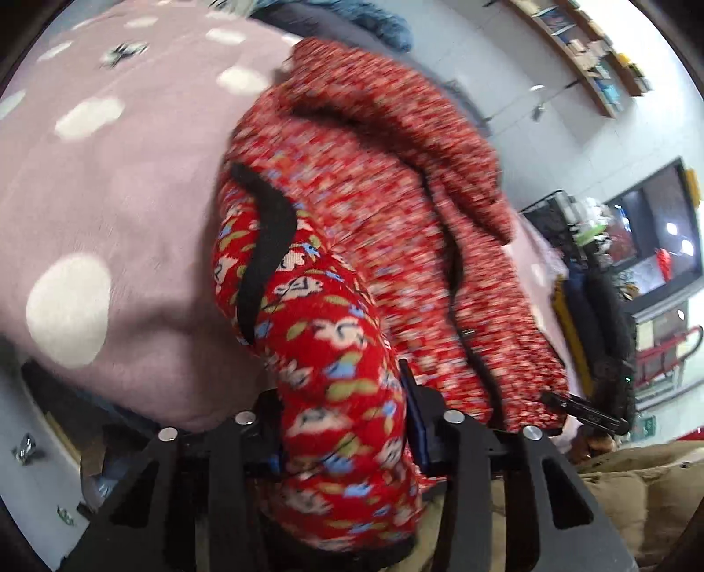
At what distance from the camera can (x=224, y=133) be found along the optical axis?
0.753ft

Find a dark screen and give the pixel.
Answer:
(660,229)

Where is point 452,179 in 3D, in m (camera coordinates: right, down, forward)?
(0.141, -0.161, 0.325)

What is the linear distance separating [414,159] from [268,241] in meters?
0.273

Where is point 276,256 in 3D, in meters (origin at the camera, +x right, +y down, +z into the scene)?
(-0.028, -0.016, 0.100)

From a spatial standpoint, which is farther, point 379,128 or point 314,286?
point 379,128

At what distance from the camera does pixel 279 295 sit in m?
0.090

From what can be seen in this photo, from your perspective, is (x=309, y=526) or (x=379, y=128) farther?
(x=379, y=128)

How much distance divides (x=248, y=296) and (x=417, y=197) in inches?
9.30

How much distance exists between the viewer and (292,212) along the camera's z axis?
11.6cm

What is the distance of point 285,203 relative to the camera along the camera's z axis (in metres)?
0.120

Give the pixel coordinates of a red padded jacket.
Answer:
[352, 211]

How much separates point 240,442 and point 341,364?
0.127 feet

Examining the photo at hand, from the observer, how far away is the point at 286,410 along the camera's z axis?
0.261 feet

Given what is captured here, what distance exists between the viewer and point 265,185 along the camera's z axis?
0.130 metres

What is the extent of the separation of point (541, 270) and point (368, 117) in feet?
1.950

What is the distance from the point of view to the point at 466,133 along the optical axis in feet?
1.002

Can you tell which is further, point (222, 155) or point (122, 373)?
point (222, 155)

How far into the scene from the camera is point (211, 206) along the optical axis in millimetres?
199
